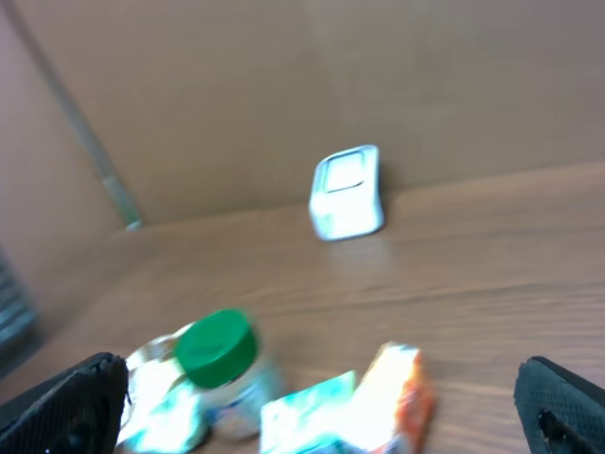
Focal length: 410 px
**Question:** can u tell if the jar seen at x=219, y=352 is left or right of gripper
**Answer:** left

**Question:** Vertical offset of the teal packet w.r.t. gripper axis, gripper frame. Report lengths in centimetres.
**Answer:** down by 16

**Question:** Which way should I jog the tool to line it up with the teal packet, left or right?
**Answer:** left

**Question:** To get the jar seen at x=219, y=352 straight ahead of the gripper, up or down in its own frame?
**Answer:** down

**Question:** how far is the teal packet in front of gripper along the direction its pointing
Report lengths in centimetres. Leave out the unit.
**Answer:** 13

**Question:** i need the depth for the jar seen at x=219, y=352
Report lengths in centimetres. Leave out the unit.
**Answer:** 29

